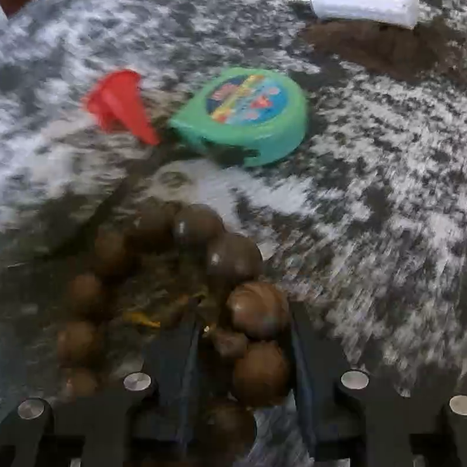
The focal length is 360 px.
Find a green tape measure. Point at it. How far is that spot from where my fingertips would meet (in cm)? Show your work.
Where the fingertips would meet: pixel (248, 321), depth ≈ 12.9 cm
Green tape measure: pixel (248, 113), depth ≈ 15.5 cm
Ahead = object depth - fingertip depth = 15.5 - 12.9 = 2.6 cm
Right of the fingertips ≈ 0.0 cm
Down from the fingertips ≈ -8.5 cm
Total distance = √(ahead² + right² + down²) = √(2.6² + 0.0² + (-8.5)²) = 8.9 cm
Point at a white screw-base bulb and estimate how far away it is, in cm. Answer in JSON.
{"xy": [365, 2], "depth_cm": 19.2}
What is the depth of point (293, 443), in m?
0.107
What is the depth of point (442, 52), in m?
0.196
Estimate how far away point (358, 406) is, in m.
0.070
